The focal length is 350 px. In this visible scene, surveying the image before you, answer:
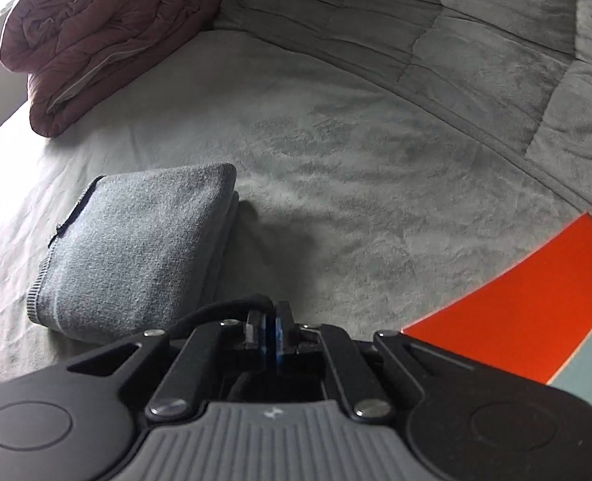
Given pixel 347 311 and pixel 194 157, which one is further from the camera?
pixel 194 157

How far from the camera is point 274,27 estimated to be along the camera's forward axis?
1.471ft

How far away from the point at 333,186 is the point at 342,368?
202 mm

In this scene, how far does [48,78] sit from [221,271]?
1.955 feet

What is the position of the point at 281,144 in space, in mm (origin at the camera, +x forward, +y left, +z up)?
(309, 13, 87)

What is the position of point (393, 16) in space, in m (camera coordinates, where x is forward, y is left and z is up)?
(0.293, -0.105, 0.228)

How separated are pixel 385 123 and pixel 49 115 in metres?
0.647

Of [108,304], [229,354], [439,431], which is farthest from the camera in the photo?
[108,304]

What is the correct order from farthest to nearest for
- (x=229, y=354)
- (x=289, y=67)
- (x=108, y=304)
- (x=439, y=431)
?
(x=289, y=67)
(x=108, y=304)
(x=229, y=354)
(x=439, y=431)

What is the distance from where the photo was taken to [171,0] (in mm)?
545

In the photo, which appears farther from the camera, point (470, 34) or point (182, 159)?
point (182, 159)

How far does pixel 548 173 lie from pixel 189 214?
26.0 centimetres

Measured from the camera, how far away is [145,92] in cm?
51.1

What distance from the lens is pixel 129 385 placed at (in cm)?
6.3

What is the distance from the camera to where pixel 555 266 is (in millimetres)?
172

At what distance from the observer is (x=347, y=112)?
0.300 meters

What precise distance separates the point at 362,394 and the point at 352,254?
17.1cm

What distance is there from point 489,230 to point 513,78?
4.77 inches

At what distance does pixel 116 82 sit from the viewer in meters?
0.572

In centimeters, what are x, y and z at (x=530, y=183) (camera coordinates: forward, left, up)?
(21.0, -17.3, 3.9)

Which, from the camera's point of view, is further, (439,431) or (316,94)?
(316,94)

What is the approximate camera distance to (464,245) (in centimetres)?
20.9

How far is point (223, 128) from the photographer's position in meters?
0.358
